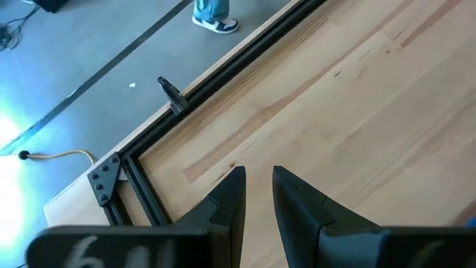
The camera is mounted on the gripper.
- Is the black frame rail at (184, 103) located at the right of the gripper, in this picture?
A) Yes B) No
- B)
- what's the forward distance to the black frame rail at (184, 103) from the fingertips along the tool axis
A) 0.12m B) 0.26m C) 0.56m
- B)
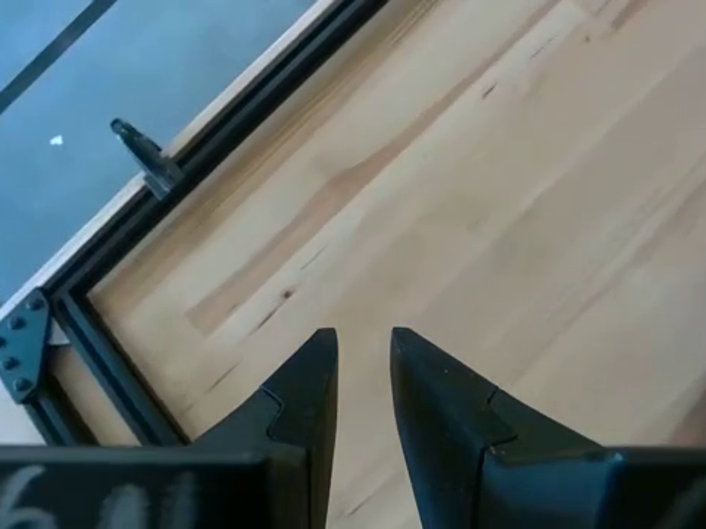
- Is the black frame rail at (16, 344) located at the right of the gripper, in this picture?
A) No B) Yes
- A)
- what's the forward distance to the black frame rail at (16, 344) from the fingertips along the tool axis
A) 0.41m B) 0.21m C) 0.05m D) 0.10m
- B)
